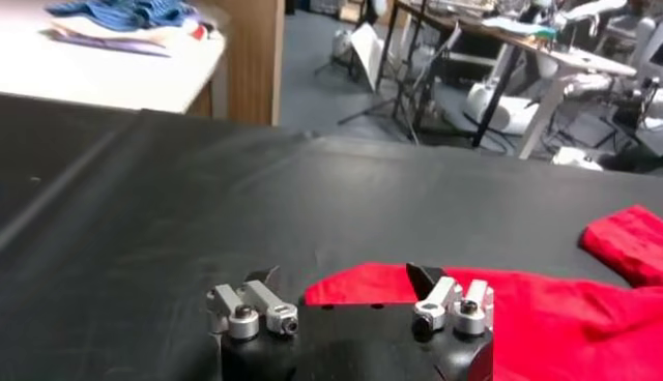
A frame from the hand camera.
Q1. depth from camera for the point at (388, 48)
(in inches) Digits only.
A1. 120

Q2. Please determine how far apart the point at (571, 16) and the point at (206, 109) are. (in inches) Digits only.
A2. 94

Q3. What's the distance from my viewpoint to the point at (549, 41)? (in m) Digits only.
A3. 1.54

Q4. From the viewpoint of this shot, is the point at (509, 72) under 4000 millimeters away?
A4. Yes.

